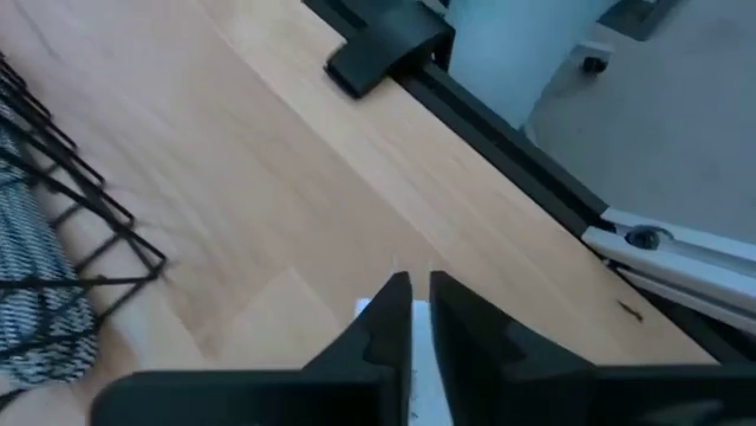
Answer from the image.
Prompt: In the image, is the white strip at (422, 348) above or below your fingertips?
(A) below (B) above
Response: A

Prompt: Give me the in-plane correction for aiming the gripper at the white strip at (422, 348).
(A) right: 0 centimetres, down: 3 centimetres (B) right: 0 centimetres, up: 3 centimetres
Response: A

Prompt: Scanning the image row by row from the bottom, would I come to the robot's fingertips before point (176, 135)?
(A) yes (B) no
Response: A

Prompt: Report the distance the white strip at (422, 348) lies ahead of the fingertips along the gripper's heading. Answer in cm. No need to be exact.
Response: 1 centimetre.

